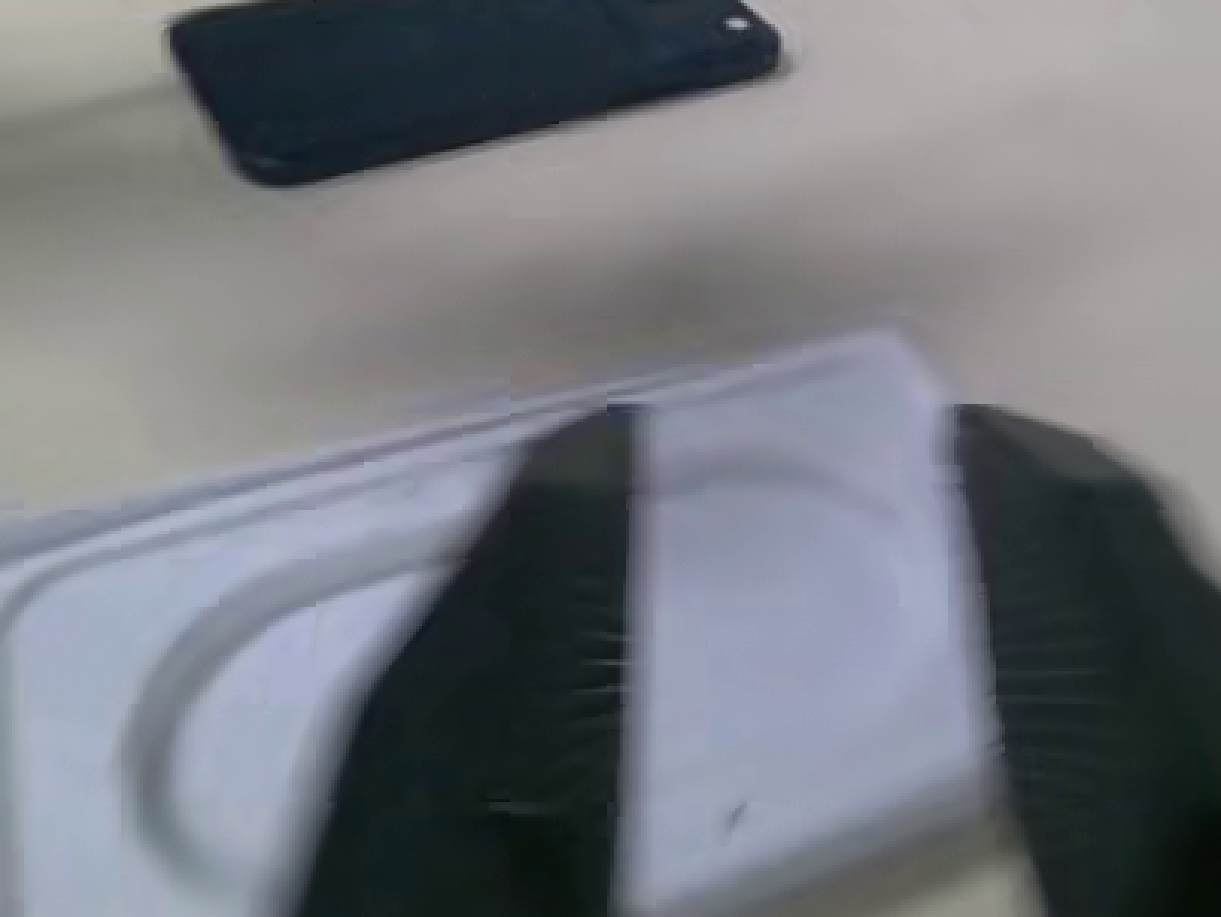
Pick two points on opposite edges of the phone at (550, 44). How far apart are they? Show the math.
True size ≈ 15.2 cm
Edge pixels: (203, 106), (751, 9)
Size in the image = √((751 − 203)² + (106 − 9)²) = 557 px
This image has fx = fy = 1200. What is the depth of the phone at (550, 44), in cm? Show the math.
Distance = focal length × true size ÷ size in the image = 1200 × 15.2 ÷ 557 = 32.7 cm
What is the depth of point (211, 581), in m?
0.196
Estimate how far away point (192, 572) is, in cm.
19.8
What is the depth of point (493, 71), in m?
0.317
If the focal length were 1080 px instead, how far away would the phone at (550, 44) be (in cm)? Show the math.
Distance = focal length × true size ÷ size in the image = 1080 × 15.2 ÷ 557 = 29.5 cm
